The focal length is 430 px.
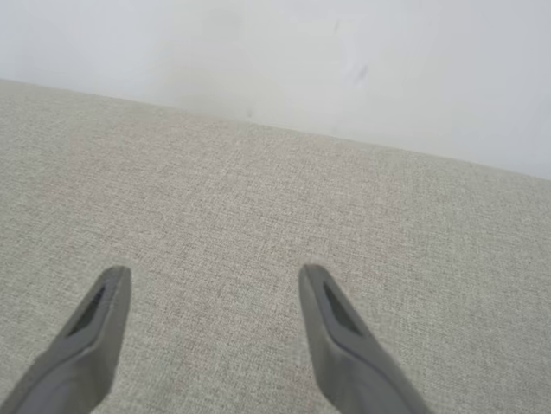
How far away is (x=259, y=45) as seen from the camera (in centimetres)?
45.2

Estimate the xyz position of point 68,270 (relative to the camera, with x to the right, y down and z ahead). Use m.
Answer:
(-0.095, 0.029, 0.185)

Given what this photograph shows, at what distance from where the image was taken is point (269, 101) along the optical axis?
486 mm

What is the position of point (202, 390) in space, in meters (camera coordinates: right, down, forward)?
(-0.026, 0.067, 0.150)

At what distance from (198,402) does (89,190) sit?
141 mm

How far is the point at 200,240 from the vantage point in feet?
0.690

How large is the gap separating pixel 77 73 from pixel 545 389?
558 millimetres

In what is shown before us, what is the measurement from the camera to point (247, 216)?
0.751 ft

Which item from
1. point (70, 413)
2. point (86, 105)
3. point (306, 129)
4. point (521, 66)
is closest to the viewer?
point (70, 413)

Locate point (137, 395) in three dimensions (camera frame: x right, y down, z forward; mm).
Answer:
(-50, 68, 145)

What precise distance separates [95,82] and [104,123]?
0.264 m

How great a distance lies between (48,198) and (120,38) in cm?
32.6

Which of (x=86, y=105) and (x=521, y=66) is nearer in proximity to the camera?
(x=86, y=105)

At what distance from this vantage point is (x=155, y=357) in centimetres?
15.7

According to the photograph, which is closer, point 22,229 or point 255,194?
point 22,229

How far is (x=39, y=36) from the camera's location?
0.508 metres

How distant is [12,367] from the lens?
147 millimetres

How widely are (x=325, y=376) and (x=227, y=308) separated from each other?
0.323ft

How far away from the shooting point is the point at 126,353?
15.7 centimetres

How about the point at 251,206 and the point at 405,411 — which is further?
the point at 251,206

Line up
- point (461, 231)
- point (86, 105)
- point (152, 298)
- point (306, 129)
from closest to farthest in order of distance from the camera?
point (152, 298) → point (461, 231) → point (86, 105) → point (306, 129)

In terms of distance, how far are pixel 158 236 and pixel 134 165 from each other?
71mm

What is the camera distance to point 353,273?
204 millimetres
